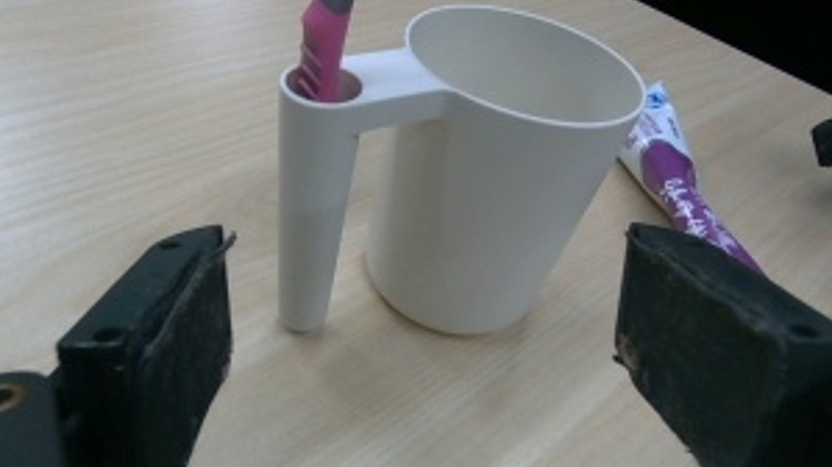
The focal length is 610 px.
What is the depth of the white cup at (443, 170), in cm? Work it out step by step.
Physical span ≈ 9.7 cm
Opposite edges: (279, 170), (610, 170)
Apparent span = 610 − 279 = 331 px
Depth = focal length × physical span / apparent span = 610 × 9.7 / 331 = 17.9 cm
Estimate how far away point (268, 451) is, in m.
0.181
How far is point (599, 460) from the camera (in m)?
0.197
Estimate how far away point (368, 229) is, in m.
0.236
